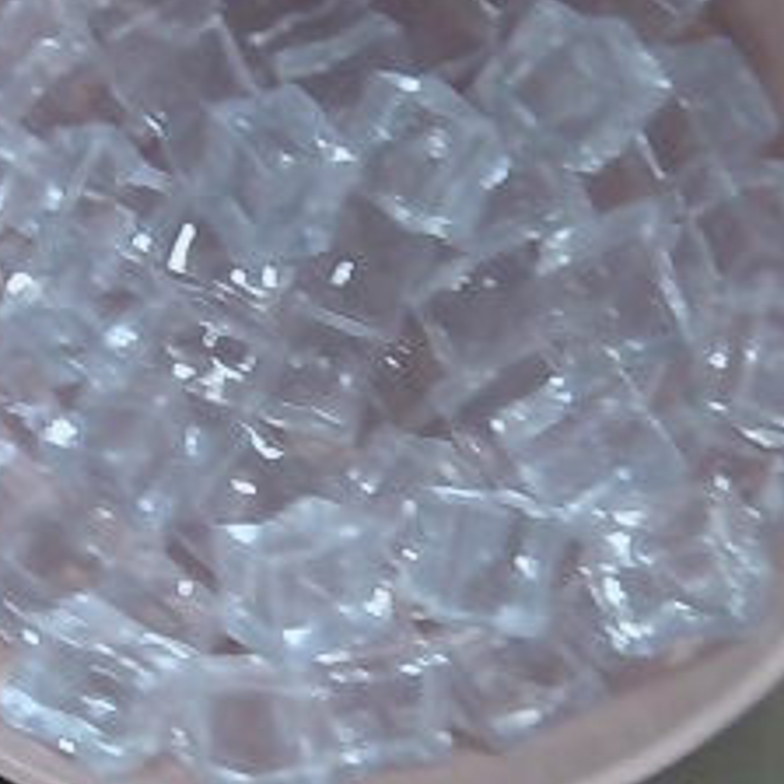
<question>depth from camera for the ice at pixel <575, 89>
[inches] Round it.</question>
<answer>11 inches</answer>
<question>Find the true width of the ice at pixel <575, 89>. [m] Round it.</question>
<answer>0.03 meters</answer>
